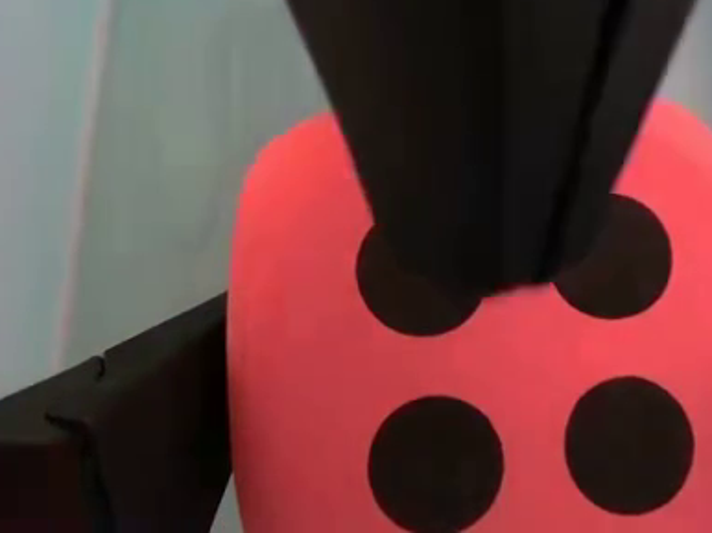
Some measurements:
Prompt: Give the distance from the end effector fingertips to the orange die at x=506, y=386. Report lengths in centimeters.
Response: 2.2 cm

